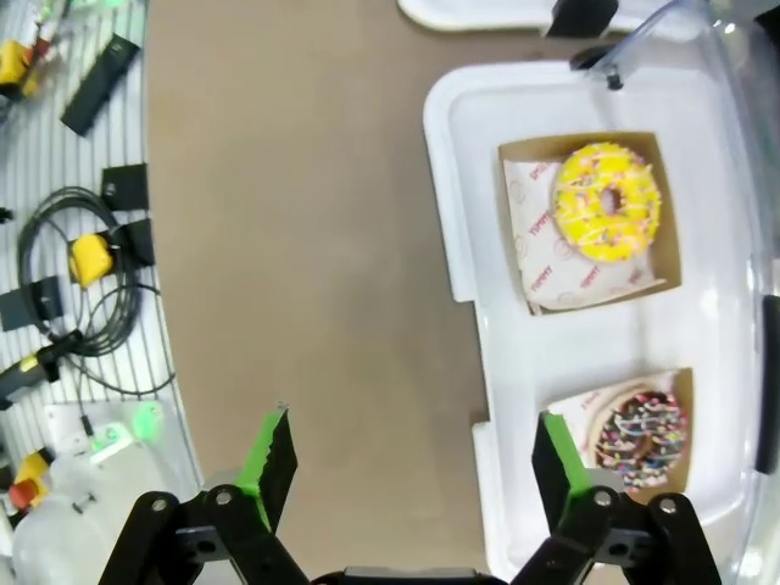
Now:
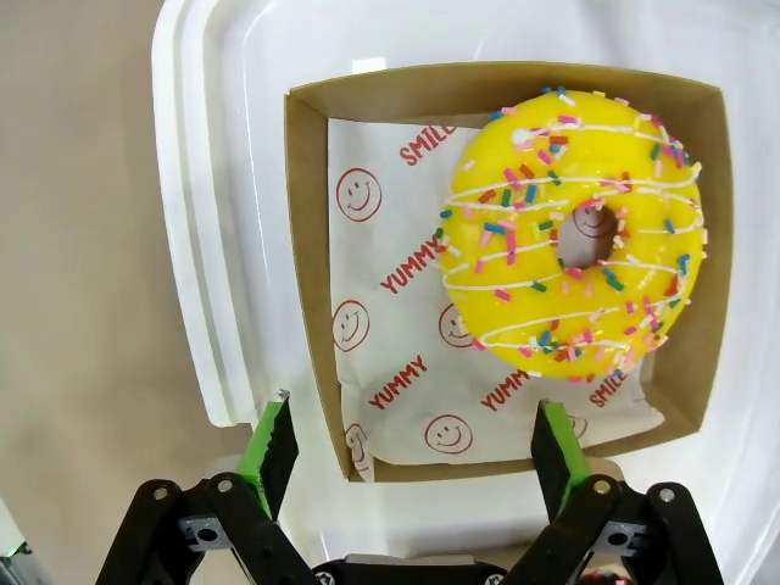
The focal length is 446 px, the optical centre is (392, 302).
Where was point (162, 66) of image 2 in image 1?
[431, 131]
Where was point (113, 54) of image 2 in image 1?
[373, 122]
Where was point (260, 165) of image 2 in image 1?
[472, 180]
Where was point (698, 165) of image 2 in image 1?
[650, 164]
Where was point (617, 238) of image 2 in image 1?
[621, 199]
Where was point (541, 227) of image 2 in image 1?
[595, 193]
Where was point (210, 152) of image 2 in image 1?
[456, 172]
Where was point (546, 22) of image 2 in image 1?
[580, 115]
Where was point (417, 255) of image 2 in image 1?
[541, 218]
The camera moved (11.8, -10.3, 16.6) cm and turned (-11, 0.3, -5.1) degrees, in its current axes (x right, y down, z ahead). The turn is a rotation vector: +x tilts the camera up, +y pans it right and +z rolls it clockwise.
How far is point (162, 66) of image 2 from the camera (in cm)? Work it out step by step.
Same point in image 1: (431, 131)
Lens distortion: too large to triangulate
Depth ≈ 12.0 cm
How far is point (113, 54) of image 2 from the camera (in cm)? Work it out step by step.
Same point in image 1: (373, 122)
Lens distortion: too large to triangulate
Depth ≈ 14.2 cm
